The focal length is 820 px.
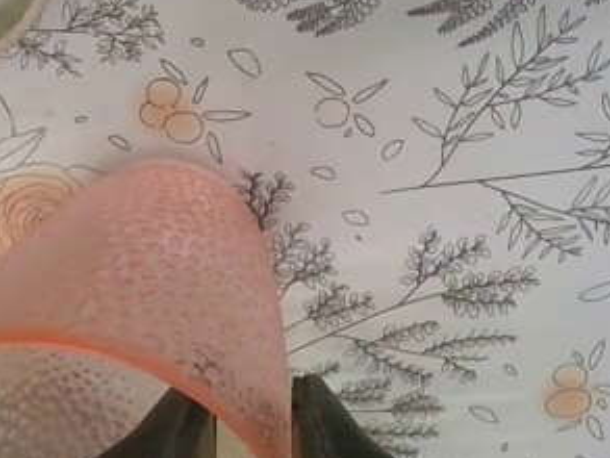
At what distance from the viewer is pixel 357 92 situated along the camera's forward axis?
0.654 feet

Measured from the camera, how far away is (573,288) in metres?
0.22

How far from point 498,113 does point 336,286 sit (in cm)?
6.2

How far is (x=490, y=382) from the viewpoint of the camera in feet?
0.78

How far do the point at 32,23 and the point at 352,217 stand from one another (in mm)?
92

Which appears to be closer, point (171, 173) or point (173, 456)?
point (173, 456)

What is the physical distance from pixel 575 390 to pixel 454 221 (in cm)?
6.7

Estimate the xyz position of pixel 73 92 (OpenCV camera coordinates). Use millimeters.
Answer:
(-57, -33, 202)

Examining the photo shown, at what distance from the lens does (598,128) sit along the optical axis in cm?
20.1

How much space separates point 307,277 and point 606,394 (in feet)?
0.31

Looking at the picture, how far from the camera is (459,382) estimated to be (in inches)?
9.40

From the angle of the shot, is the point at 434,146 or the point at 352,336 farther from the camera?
the point at 352,336

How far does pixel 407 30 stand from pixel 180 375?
0.10 m

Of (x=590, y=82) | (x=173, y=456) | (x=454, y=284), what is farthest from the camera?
(x=454, y=284)

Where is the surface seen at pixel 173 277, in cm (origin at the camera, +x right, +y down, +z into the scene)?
(-2.4, 0.9, 14.8)

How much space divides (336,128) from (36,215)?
0.276 ft

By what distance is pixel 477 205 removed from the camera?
0.695 feet

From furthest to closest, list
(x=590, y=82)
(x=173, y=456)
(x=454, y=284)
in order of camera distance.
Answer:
1. (x=454, y=284)
2. (x=590, y=82)
3. (x=173, y=456)

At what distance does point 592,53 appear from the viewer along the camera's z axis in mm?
193

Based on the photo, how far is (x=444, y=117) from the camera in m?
0.20

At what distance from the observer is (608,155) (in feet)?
0.67

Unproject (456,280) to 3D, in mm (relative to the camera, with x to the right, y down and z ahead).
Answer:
(41, 14, 223)
